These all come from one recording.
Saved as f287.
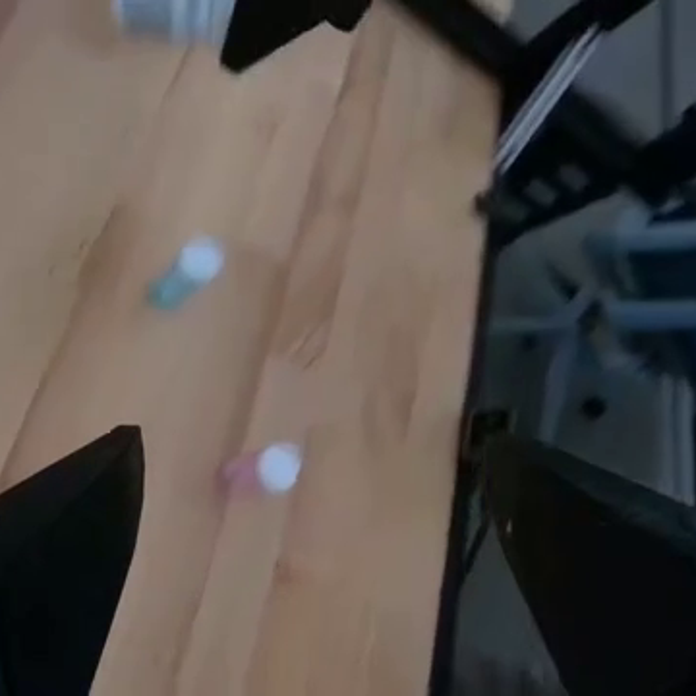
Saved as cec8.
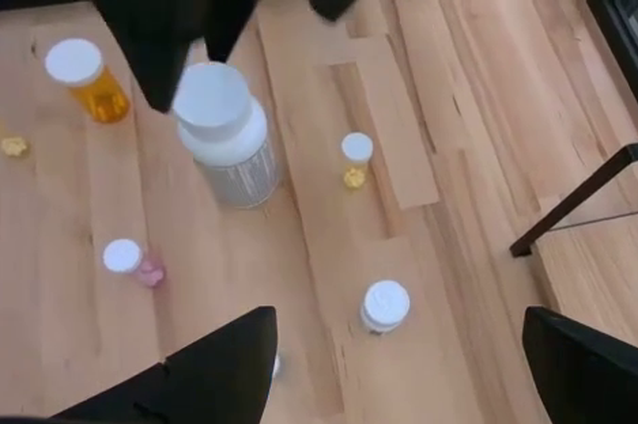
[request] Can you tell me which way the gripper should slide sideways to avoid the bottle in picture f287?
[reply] right
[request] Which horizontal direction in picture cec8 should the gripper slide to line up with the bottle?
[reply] left
